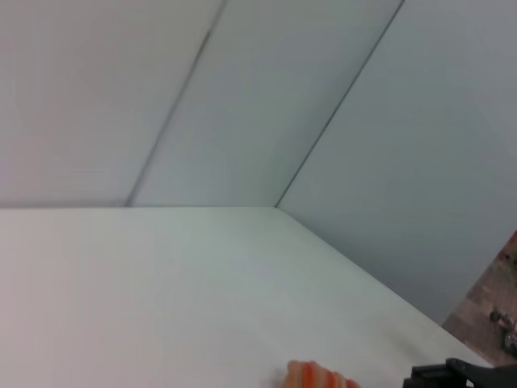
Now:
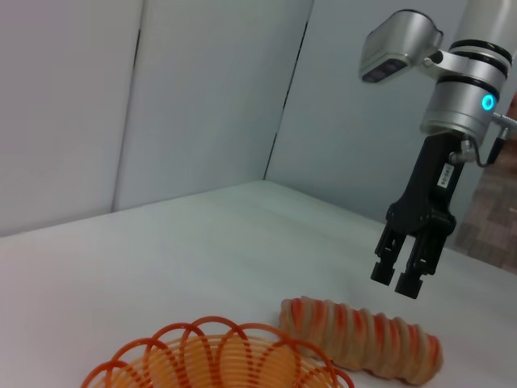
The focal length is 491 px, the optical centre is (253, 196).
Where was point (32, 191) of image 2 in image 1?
[56, 167]
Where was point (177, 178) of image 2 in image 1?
[198, 187]
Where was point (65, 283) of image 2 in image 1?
[68, 279]
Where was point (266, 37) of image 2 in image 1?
[325, 70]
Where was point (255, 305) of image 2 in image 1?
[258, 354]
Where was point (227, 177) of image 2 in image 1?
[244, 197]
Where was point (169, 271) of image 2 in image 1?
[175, 291]
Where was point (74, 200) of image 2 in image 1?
[93, 187]
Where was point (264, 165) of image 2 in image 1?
[281, 193]
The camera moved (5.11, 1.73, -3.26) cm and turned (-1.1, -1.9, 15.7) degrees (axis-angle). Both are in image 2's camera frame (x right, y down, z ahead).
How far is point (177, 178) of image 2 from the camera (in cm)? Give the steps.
Same point in image 1: (198, 187)
Lens distortion: small
With the camera's turn undone = (198, 187) rotated by (1.1, 1.9, -15.7) degrees = (213, 191)
Parallax in x = 213 − 177 = 36 px
Pixels from centre = 213 − 253 = -40 px
Depth = (focal length × move right − pixels from centre × move ahead) ÷ parallax = (491 × 5.11 − (-40) × (-3.26)) ÷ 36 = (2509.01 − 130.4) ÷ 36 = 2378.61 ÷ 36 = 66.1 cm
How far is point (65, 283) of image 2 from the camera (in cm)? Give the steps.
Same point in image 1: (68, 279)
Lens distortion: small
With the camera's turn undone = (68, 279) rotated by (1.1, 1.9, -15.7) degrees = (114, 313)
Parallax in x = 114 − 65 = 49 px
Pixels from centre = 114 − 253 = -139 px
Depth = (focal length × move right − pixels from centre × move ahead) ÷ parallax = (491 × 5.11 − (-139) × (-3.26)) ÷ 49 = (2509.01 − 453.14) ÷ 49 = 2055.87 ÷ 49 = 42.0 cm
